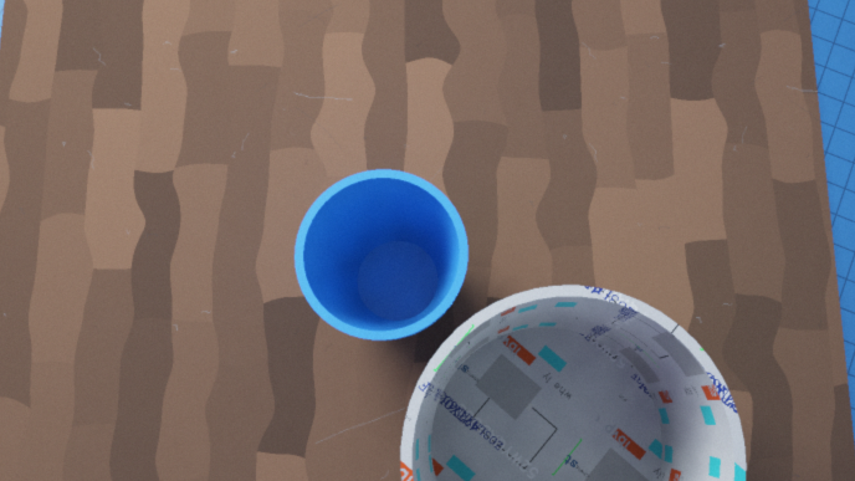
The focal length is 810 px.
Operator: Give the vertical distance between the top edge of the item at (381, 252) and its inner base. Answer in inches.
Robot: 2
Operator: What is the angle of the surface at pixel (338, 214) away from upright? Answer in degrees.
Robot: 7
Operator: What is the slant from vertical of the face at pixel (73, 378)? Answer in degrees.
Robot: 90
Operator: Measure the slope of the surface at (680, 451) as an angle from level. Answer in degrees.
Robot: 89
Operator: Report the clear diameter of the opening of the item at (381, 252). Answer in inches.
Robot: 2
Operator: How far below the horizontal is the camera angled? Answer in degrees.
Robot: 78
